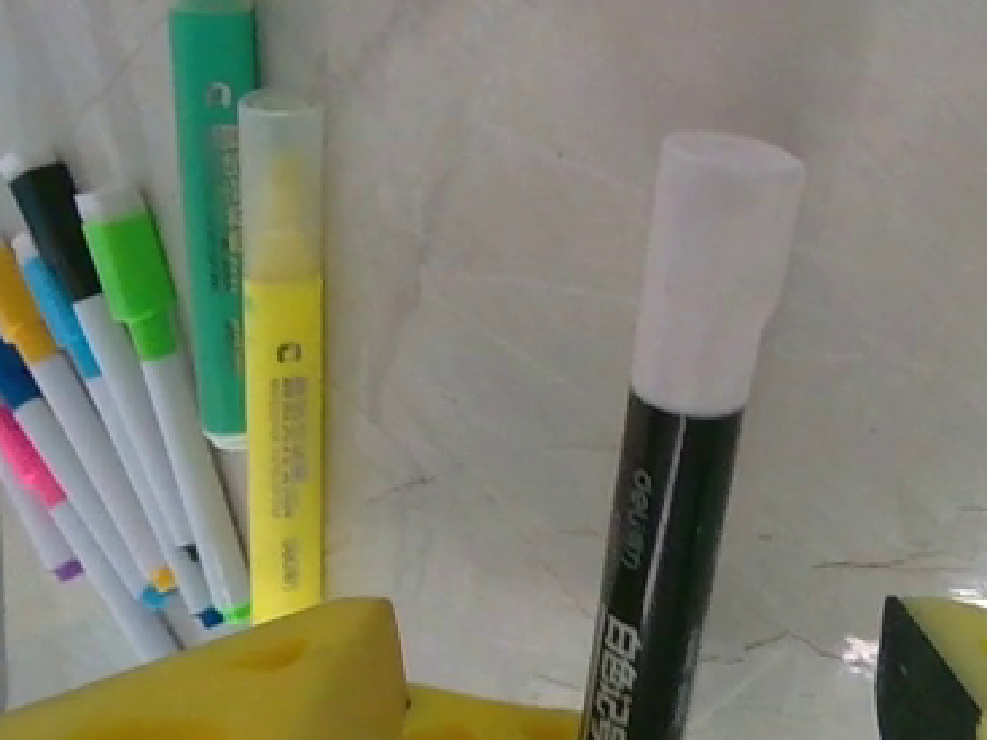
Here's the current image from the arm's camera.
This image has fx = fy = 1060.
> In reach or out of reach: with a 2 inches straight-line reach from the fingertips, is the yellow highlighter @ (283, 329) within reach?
No.
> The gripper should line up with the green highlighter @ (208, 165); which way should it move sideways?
Left.
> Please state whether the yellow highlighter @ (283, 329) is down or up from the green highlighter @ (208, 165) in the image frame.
Down.
